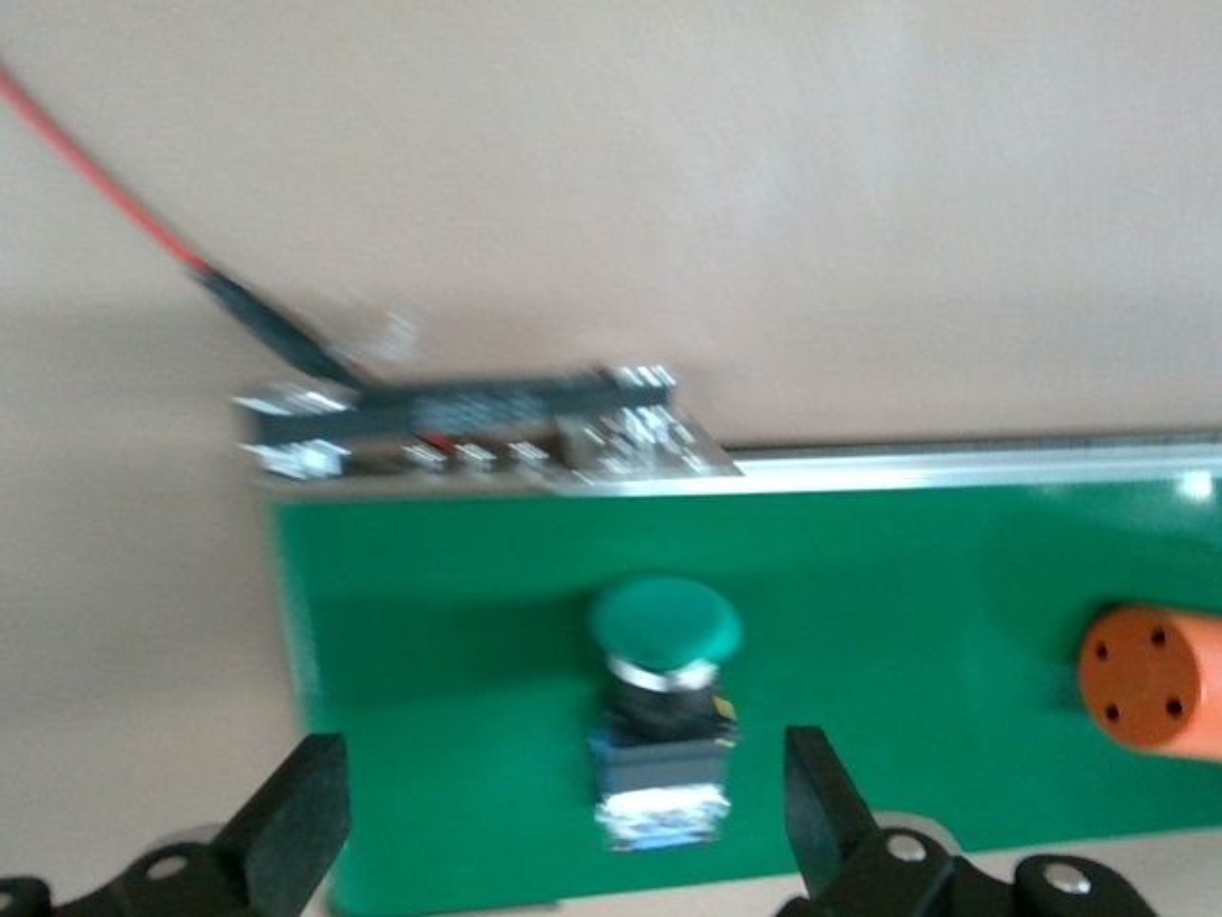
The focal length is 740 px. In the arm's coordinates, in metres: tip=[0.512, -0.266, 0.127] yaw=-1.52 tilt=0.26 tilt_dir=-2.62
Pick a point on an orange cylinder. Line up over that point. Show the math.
Orange cylinder: at (1148, 660)
Going straight down, the gripper lands at: (557, 615)
Offset right in the image ≈ 0.181 m
Offset up in the image ≈ -0.021 m
Image right, in the arm's axes = (cos(yaw), sin(yaw)) = (cos(-1.52), sin(-1.52)) = (0.051, -0.999)
Image up, in the arm's axes = (-sin(yaw), cos(yaw)) = (0.999, 0.051)
Move = offset right × image right + offset up × image up = 0.181 × (0.051, -0.999) + (-0.021) × (0.999, 0.051) = (-0.012, -0.182) m
Target = tip + move = (0.512, -0.266) + (-0.012, -0.182) = (0.500, -0.448) m
Distance to move = √((-0.012)² + (-0.182)²) = 0.182 m
Lined up to begin with (within 0.02 m)? 0.182 ≥ 0.02, so no
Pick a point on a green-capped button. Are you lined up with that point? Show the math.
Green-capped button: at (659, 621)
Going straight down, the gripper lands at: (557, 615)
Offset right in the image ≈ 0.029 m
Offset up in the image ≈ 0.000 m
Image right, in the arm's axes = (cos(yaw), sin(yaw)) = (cos(-1.52), sin(-1.52)) = (0.051, -0.999)
Image up, in the arm's axes = (-sin(yaw), cos(yaw)) = (0.999, 0.051)
Move = offset right × image right + offset up × image up = 0.029 × (0.051, -0.999) + 0.000 × (0.999, 0.051) = (0.001, -0.029) m
Target = tip + move = (0.512, -0.266) + (0.001, -0.029) = (0.513, -0.295) m
Distance to move = √(0.001² + (-0.029)²) = 0.029 m
Lined up (within 0.02 m)? 0.029 ≥ 0.02, so no
